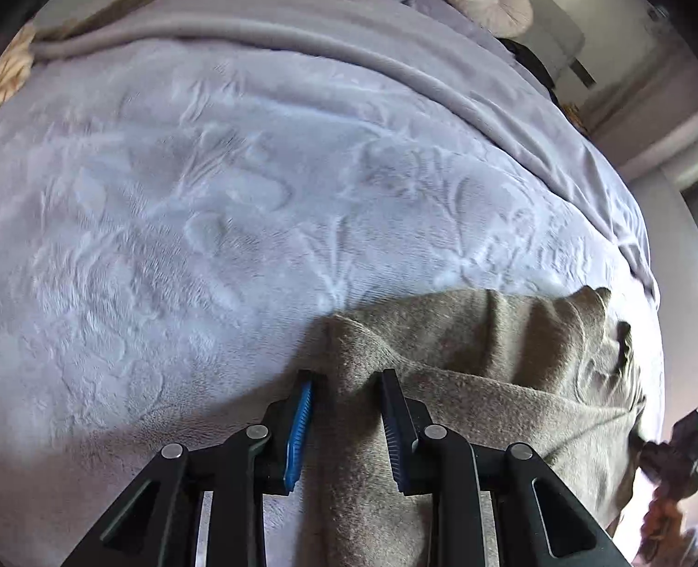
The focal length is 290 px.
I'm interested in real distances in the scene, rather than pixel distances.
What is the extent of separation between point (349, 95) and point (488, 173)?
112 millimetres

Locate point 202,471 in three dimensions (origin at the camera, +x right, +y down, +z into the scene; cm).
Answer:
(-4.0, 5.0, 5.7)

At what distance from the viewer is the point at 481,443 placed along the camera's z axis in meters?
0.106

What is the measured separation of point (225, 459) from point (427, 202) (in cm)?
14.7

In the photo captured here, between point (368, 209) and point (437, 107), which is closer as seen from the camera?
point (368, 209)

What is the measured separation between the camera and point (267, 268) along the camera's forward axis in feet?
0.369

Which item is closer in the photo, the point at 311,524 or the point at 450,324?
the point at 311,524

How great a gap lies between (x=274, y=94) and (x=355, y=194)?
0.093 metres

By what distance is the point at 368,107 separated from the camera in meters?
0.177

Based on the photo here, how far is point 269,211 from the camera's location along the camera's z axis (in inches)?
4.73

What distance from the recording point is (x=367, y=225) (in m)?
0.133

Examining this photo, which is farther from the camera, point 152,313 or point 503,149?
point 503,149

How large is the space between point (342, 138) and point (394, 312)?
10.1 centimetres

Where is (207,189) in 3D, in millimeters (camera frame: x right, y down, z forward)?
(-64, -44, 114)

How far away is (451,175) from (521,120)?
291 millimetres

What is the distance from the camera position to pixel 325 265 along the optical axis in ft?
0.395

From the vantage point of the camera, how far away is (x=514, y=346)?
0.127m

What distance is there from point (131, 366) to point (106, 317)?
2.3 cm

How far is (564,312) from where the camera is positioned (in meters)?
0.138

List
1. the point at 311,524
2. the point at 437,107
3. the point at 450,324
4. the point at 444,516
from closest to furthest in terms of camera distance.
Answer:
the point at 444,516 → the point at 311,524 → the point at 450,324 → the point at 437,107

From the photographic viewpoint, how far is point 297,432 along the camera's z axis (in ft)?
0.247

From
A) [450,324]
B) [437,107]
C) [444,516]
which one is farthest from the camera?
[437,107]

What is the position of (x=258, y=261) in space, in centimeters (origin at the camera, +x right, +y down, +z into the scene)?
(-3.7, -0.9, 11.2)
